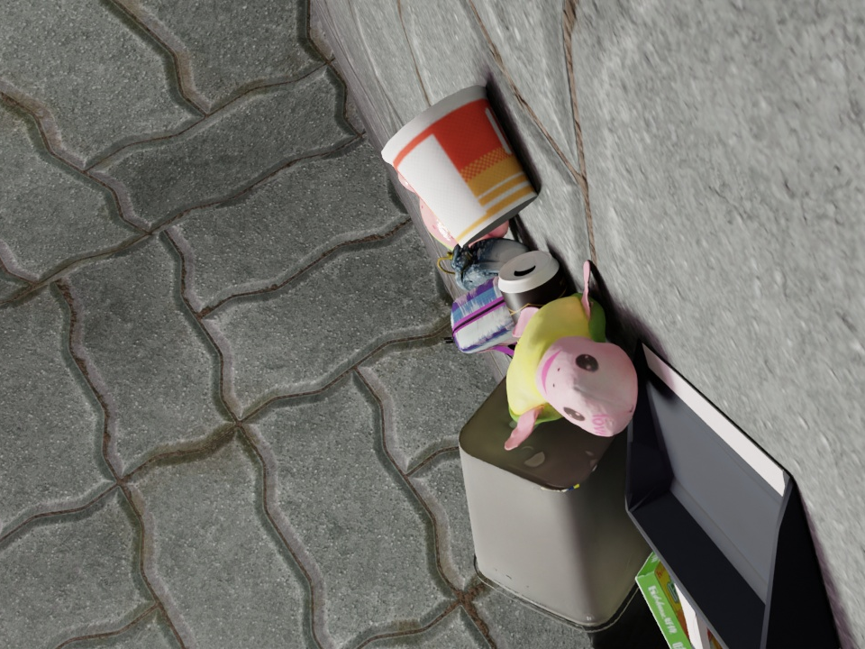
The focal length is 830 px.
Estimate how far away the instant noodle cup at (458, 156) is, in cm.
84.2
